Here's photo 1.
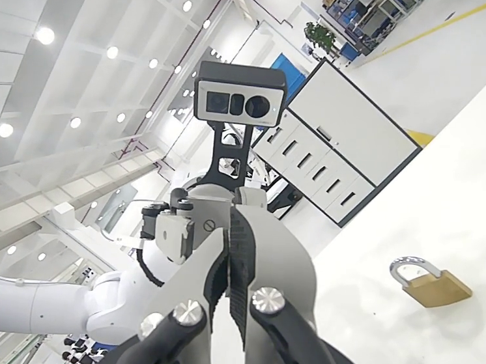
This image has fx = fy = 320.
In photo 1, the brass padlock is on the right.
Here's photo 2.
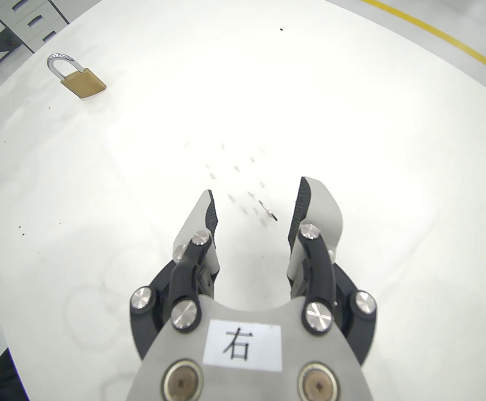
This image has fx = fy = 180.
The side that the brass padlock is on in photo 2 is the left.
